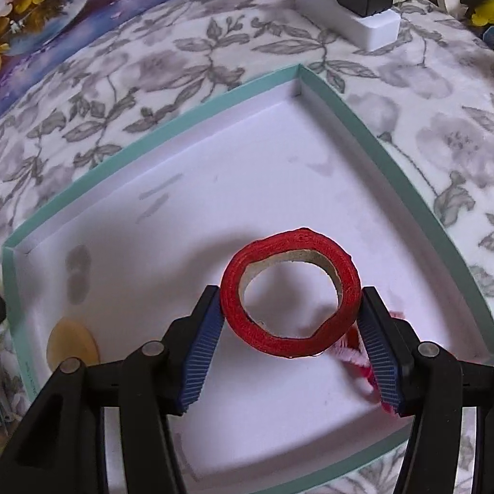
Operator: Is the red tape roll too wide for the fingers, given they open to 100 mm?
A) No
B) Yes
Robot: A
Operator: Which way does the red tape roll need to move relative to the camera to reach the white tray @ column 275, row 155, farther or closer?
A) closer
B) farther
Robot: B
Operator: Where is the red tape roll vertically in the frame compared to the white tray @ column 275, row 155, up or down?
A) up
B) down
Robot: B
